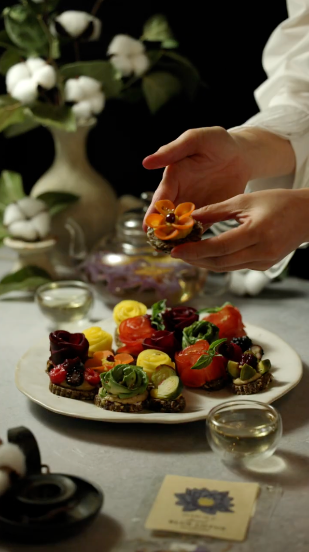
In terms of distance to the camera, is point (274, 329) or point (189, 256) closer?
point (189, 256)

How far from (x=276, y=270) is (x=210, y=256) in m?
0.51

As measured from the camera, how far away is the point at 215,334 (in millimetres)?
1089

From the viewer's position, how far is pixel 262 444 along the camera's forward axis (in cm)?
84

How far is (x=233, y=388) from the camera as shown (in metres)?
1.02

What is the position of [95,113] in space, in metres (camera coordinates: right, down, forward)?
(-0.13, -0.36, 1.61)

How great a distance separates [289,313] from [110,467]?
2.23 ft

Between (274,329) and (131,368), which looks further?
(274,329)

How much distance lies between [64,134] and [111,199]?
7.2 inches

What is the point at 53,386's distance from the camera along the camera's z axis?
101 centimetres

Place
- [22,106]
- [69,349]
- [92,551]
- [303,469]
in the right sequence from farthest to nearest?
[22,106]
[69,349]
[303,469]
[92,551]

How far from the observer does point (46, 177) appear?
1693mm

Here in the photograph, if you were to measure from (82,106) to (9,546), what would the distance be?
105cm

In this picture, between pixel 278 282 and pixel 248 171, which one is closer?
pixel 248 171

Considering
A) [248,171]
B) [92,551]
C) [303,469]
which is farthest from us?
[248,171]

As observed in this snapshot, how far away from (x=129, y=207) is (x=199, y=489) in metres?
1.01

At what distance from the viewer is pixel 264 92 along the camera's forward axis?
4.90 ft

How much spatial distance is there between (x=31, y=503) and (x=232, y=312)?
525mm

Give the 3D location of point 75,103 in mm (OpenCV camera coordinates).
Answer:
(-173, -378, 1590)

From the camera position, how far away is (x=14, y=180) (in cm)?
165

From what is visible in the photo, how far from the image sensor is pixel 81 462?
891 mm

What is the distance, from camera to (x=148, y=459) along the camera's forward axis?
2.94ft

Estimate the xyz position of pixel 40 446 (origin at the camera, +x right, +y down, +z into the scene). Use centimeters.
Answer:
(-15, 22, 93)
